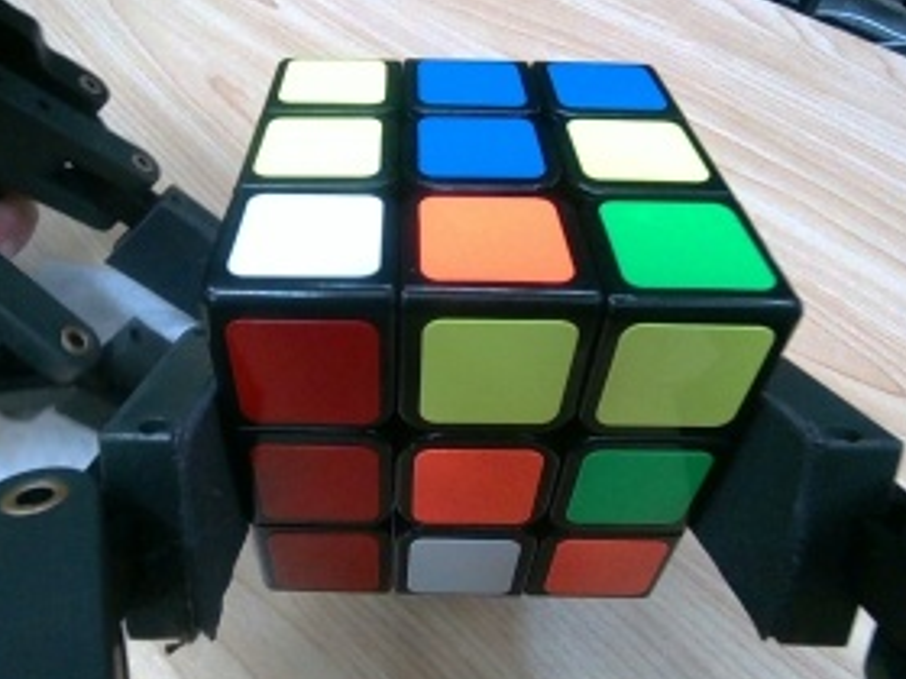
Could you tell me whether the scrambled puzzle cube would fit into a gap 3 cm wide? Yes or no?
No.
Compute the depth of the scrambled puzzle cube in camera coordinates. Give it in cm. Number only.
6.0
